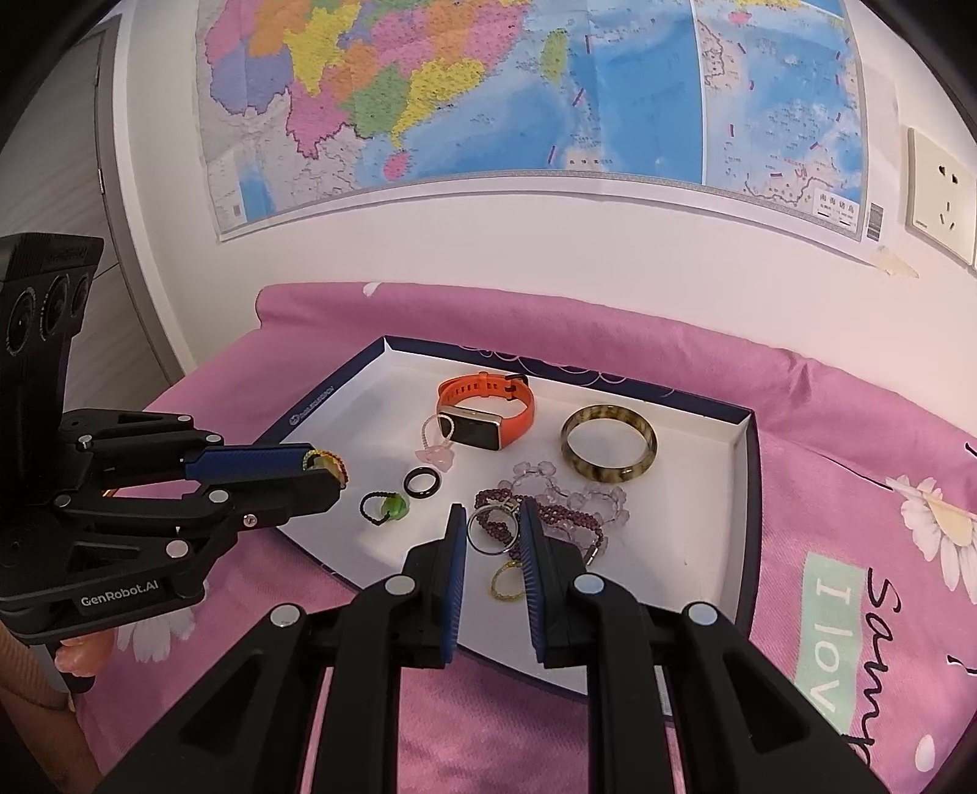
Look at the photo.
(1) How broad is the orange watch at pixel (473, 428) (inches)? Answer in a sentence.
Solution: A grasp on the orange watch at pixel (473, 428) requires a jaw opening of about 2.4 inches.
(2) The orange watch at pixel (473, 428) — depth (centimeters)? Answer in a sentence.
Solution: The camera sees the orange watch at pixel (473, 428) at a depth of 23.0 centimeters.
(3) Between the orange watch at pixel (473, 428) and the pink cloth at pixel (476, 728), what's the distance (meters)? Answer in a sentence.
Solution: The estimated distance from the pink cloth at pixel (476, 728) to the orange watch at pixel (473, 428) is 0.167 meters.
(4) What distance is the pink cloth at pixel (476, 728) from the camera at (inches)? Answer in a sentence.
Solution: The pink cloth at pixel (476, 728) sits 4.6 inches from the camera.
